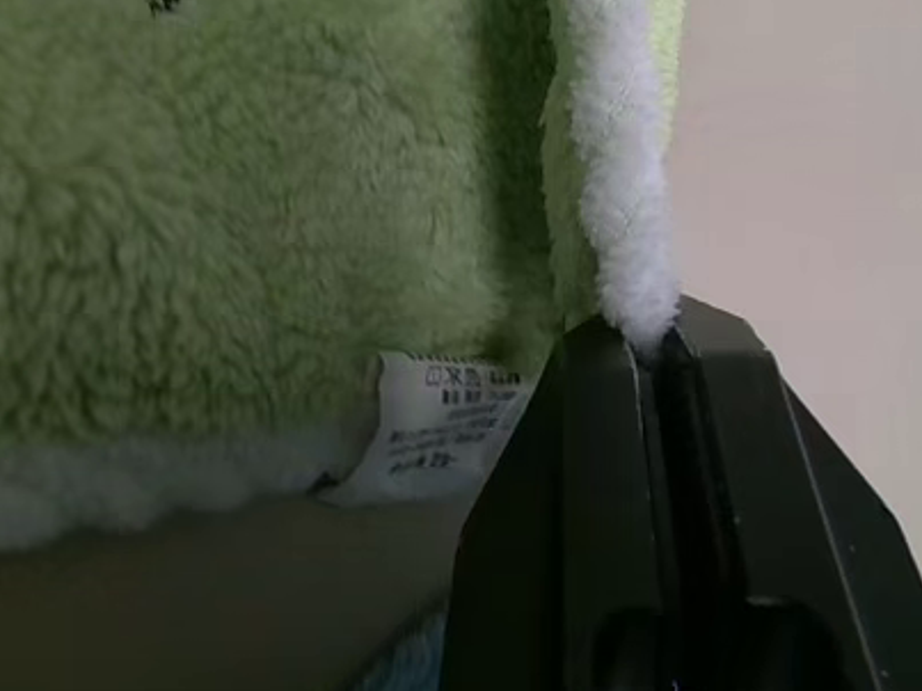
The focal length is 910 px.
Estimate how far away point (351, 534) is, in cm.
9.0
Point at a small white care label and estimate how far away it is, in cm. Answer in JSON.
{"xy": [449, 410], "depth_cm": 9.4}
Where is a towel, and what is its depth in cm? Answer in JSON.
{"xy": [255, 49], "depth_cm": 7.8}
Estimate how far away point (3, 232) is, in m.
0.064
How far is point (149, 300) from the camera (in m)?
0.071
